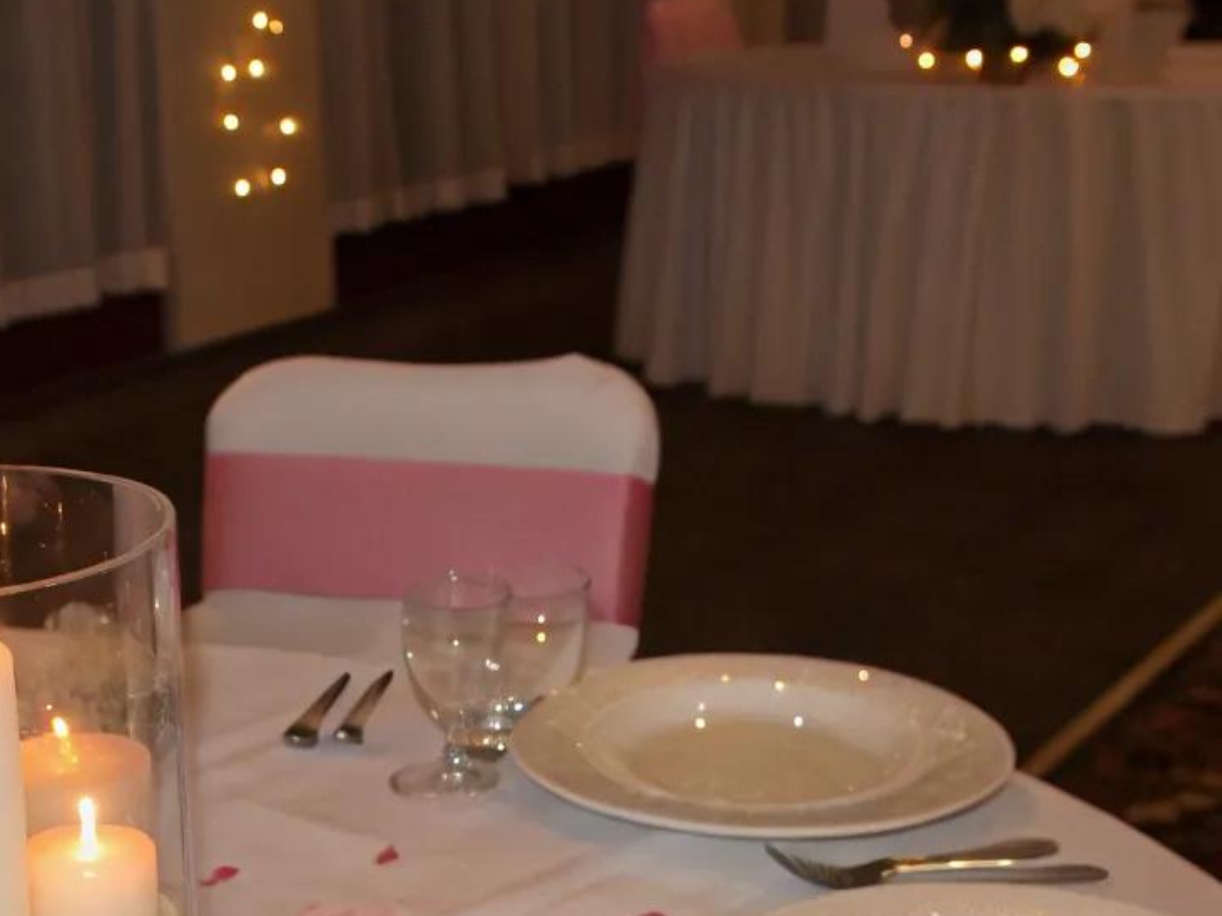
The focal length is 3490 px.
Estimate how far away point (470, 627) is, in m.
1.855
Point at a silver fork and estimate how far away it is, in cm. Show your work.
Position in the image: (938, 865)
Opposite edges: (774, 861), (1100, 865)
Apparent span = √((1100 − 774)² + (865 − 861)²) = 326 px
Actual span ≈ 15.9 cm
Depth = focal length × actual span / apparent span = 3490 × 15.9 / 326 = 170.2 cm
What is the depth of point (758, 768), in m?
1.862
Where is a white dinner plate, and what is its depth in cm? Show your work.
Position in the image: (766, 749)
Opposite edges: (515, 739), (1012, 754)
Apparent span = √((1012 − 515)² + (754 − 739)²) = 497 px
Actual span ≈ 26.6 cm
Depth = focal length × actual span / apparent span = 3490 × 26.6 / 497 = 186.8 cm
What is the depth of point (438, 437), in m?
2.474
